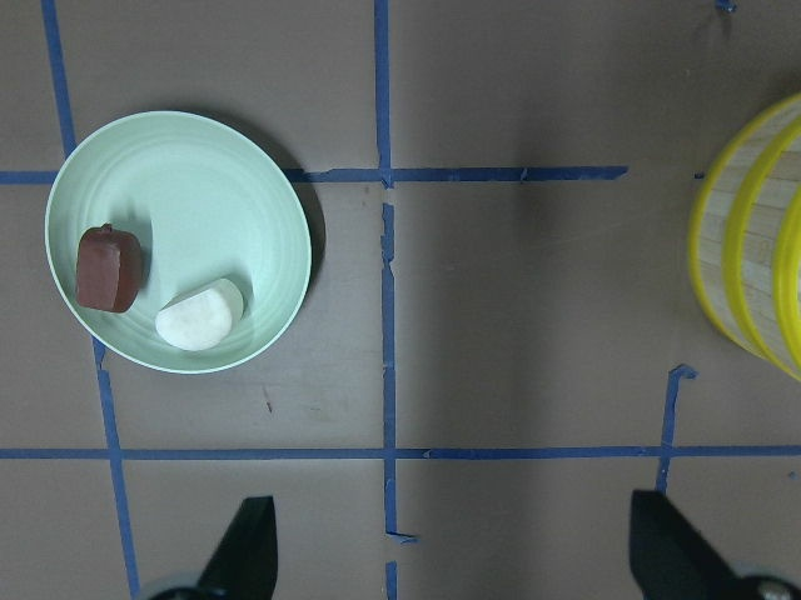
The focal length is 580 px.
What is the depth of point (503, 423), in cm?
49.9
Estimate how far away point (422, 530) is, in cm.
52.7
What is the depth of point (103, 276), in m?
0.421
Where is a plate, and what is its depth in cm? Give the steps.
Position in the image: (179, 180)
Endpoints: (80, 145), (274, 339)
Span in the image = sqrt((274 - 80)**2 + (339 - 145)**2) = 274 px
Physical span ~ 19.7 cm
Distance from the camera = focal length * physical span / span in the image = 580 * 19.7 / 274 = 41.7 cm
